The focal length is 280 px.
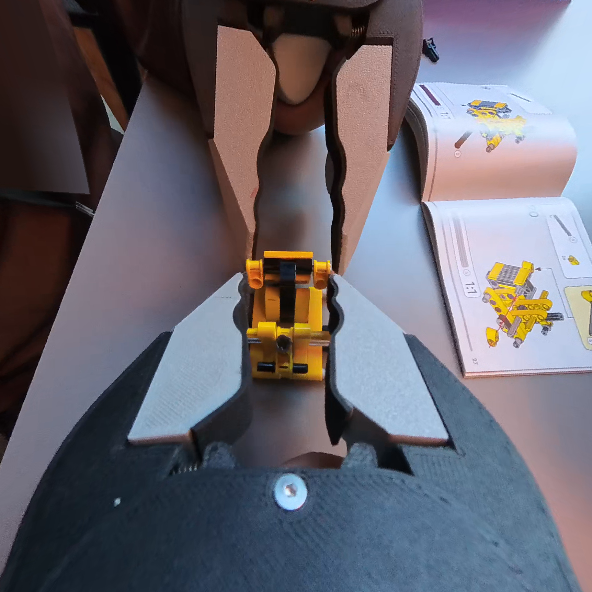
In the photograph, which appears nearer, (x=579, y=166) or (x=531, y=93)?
(x=579, y=166)

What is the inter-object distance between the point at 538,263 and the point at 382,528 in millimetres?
207

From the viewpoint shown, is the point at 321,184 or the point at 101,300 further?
the point at 321,184

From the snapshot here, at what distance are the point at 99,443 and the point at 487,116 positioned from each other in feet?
0.899

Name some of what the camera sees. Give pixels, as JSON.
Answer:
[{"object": "model", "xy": [286, 328]}]

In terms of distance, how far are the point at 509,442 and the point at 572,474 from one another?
13.7 cm

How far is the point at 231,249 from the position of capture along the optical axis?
185mm

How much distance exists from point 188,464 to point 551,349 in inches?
7.99

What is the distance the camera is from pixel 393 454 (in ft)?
0.206

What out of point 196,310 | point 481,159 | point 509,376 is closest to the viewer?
point 196,310

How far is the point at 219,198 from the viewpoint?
0.199 metres

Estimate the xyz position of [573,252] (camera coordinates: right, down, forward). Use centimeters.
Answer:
(18.1, -2.9, 18.6)

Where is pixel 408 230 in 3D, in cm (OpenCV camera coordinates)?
(7.7, -4.5, 19.4)

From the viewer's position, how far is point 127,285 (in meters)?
0.173

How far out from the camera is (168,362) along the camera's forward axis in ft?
0.262

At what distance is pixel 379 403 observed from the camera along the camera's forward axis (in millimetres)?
70

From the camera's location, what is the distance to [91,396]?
149mm

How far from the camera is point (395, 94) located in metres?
0.126
